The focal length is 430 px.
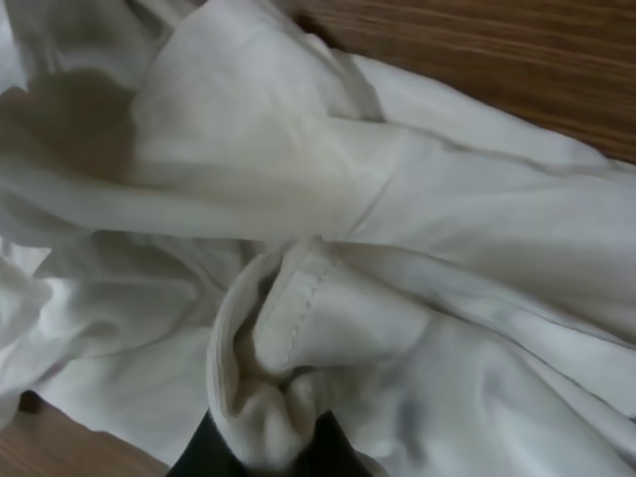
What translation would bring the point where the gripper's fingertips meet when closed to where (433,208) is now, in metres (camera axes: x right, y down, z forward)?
(0.048, -0.044, 0.052)

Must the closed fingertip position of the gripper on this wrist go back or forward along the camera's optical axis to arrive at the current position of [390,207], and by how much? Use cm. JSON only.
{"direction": "forward", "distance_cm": 5.4}

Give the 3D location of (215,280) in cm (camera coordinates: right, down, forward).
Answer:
(-4.6, 1.9, 19.0)

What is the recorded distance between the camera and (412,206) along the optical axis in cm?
14.7

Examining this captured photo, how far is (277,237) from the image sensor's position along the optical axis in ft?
0.51

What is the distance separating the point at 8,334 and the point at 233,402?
221 mm

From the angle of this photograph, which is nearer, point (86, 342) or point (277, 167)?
point (277, 167)

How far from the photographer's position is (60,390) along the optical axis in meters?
0.22

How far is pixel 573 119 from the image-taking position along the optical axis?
5.77 inches

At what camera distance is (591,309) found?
0.469 feet

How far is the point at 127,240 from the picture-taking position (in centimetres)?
20.1

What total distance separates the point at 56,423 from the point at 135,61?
227mm

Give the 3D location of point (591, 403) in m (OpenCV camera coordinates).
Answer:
(0.083, 0.051, 0.140)

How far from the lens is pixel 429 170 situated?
0.14 m

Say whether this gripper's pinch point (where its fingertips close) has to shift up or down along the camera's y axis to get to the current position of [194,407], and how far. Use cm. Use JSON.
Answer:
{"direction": "down", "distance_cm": 4.6}

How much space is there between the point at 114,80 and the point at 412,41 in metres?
0.13

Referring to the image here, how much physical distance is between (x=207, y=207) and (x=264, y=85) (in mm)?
48

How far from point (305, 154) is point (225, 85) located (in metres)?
0.04

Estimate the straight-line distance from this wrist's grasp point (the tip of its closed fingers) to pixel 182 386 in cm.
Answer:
12.5

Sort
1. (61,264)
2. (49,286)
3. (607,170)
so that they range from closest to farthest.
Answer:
(607,170) → (61,264) → (49,286)

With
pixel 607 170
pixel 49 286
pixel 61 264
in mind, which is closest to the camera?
pixel 607 170

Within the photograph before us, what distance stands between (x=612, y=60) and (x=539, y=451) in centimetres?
12.3

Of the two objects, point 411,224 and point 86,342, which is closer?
point 411,224

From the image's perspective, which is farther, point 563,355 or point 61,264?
point 61,264

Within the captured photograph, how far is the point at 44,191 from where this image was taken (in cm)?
15.8

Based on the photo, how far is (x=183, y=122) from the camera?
0.16 metres

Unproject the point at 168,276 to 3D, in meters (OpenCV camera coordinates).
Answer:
(-0.070, 0.018, 0.197)
